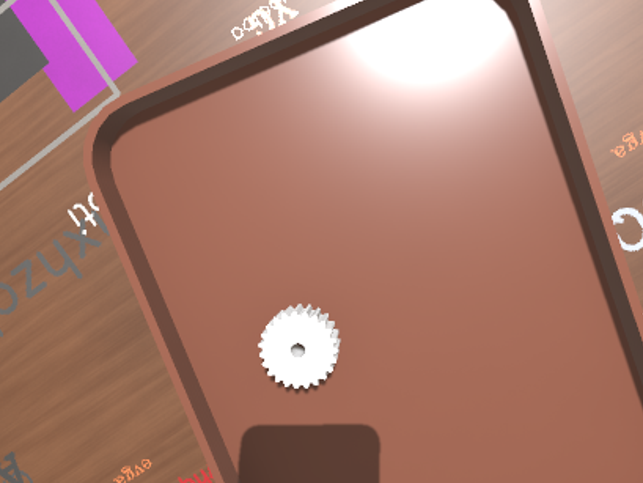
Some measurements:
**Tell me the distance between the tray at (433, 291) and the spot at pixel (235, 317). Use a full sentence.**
In the real scene, the tray at (433, 291) and the spot at pixel (235, 317) are separated by 7.8 cm, point to point.

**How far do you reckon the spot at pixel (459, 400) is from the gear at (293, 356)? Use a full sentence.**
Between the spot at pixel (459, 400) and the gear at (293, 356), the distance is 6.9 cm.

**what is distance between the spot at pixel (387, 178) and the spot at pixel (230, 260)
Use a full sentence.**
The real-world distance between the spot at pixel (387, 178) and the spot at pixel (230, 260) is approximately 6.8 cm.

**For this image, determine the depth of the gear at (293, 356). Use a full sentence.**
The distance from the camera to the gear at (293, 356) is 22.4 cm.

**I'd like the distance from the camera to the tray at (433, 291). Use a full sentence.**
The distance between the camera and the tray at (433, 291) comes out to 23.4 cm.

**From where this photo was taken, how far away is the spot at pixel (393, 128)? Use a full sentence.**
The depth of the spot at pixel (393, 128) is 23.1 cm.

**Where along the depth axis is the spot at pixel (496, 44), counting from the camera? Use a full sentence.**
Judging by eye, the spot at pixel (496, 44) is 22.6 cm from the camera.

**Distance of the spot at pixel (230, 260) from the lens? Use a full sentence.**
Looking through the camera, the spot at pixel (230, 260) is about 24.0 cm away.

